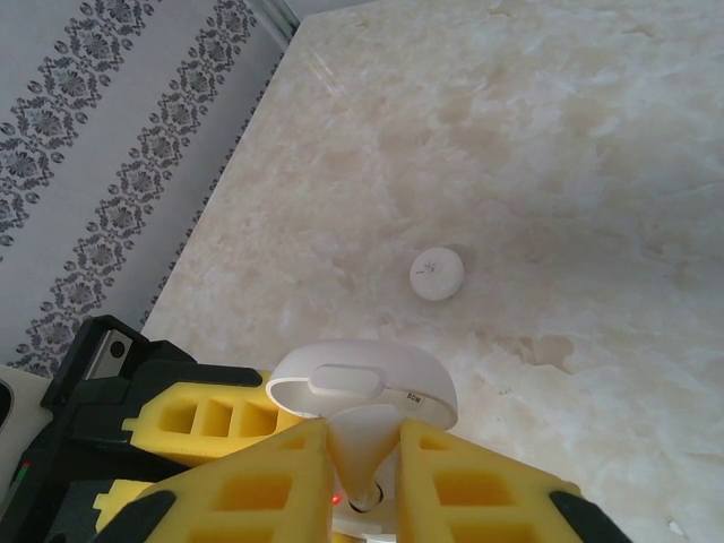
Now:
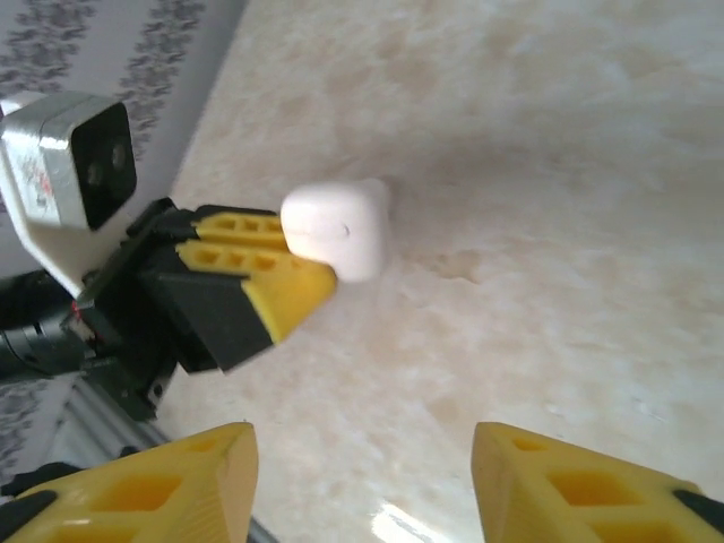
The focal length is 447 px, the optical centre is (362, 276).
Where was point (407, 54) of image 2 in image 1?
[474, 122]
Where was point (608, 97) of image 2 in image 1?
[710, 190]
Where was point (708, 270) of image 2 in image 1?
out of view
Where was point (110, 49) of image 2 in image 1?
[143, 83]
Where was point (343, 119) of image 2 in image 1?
[400, 180]
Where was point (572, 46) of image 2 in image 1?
[664, 135]
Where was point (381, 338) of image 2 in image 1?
[455, 425]
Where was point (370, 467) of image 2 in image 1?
out of view
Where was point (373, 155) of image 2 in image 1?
[438, 221]
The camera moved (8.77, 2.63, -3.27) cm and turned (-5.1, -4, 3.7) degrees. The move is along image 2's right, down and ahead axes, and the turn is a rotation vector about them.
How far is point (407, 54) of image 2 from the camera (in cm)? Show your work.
In image 1: (474, 122)
Lens distortion: small
Corrected for the turn = (474, 122) rotated by (5.1, 4, -3.7) degrees = (500, 64)
Shift in x = 500 - 407 = 93 px
Pixels from centre = 500 - 362 = 138 px
Depth = (focal length · move right - pixels from centre · move ahead) / shift = (447 · 8.77 - 138 · (-3.27)) / 93 = (3920.19 - (-451.26)) / 93 = 4371.45 / 93 = 47.0 cm
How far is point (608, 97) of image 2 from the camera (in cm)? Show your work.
In image 1: (710, 190)
Lens distortion: small
Corrected for the turn = (710, 190) rotated by (5.1, 4, -3.7) degrees = (764, 116)
Shift in x = 764 - 608 = 156 px
Pixels from centre = 764 - 362 = 402 px
Depth = (focal length · move right - pixels from centre · move ahead) / shift = (447 · 8.77 - 402 · (-3.27)) / 156 = (3920.19 - (-1314.54)) / 156 = 5234.73 / 156 = 33.6 cm
